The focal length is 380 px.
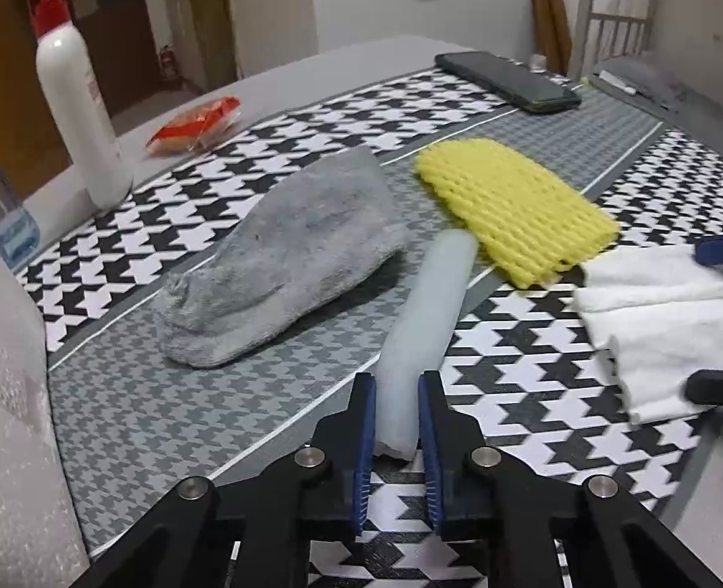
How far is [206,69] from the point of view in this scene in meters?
2.200

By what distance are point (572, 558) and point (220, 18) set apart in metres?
2.864

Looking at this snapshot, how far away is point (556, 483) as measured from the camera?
69mm

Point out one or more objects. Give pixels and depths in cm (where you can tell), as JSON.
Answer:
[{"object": "houndstooth cloth", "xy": [517, 381], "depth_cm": 13.6}, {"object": "grey sock", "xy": [287, 262], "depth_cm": 17.1}, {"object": "white foam tube", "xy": [424, 325], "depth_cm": 14.1}, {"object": "pump bottle", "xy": [79, 113]}, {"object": "yellow foam net", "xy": [517, 210]}]

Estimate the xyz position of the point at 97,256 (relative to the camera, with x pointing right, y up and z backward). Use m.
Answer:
(-0.176, 0.024, -0.210)

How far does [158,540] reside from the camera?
5.5 cm

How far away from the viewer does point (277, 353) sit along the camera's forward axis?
0.154 m

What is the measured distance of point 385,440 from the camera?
11.6 centimetres

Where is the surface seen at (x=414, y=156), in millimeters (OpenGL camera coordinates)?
(34, 91, -241)

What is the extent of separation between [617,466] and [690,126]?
143.2cm

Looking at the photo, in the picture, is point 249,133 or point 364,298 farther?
point 249,133

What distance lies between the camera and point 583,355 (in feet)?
0.453

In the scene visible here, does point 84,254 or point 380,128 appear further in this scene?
point 380,128

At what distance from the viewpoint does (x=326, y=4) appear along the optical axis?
101.9cm

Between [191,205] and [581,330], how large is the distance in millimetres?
236

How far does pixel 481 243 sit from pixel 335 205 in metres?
0.073

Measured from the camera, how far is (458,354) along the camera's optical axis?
0.146 metres

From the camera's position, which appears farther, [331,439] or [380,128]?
[380,128]
